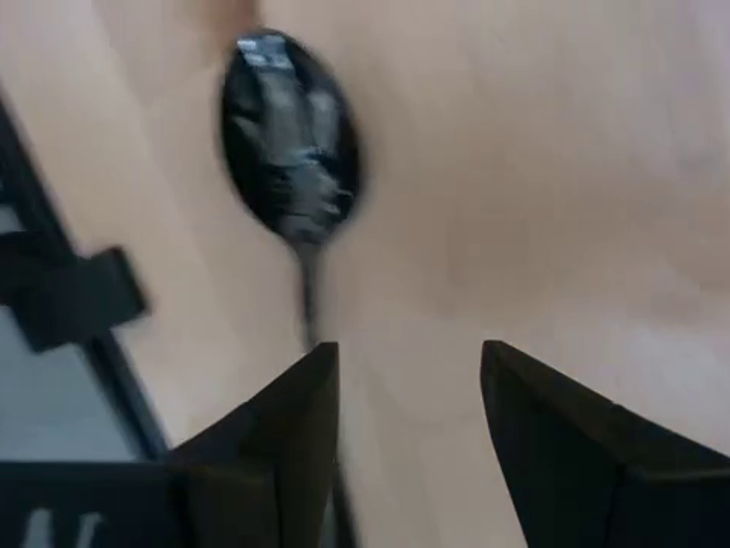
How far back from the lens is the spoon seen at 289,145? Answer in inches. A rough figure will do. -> Approximately 5 inches
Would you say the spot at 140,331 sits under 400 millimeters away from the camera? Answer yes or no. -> Yes
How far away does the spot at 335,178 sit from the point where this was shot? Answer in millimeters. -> Approximately 127 millimeters
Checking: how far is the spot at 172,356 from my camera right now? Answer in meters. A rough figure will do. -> Approximately 0.16 meters
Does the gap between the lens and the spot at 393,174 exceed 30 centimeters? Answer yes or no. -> No
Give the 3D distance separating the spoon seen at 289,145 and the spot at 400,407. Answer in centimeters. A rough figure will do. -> Approximately 8 centimeters
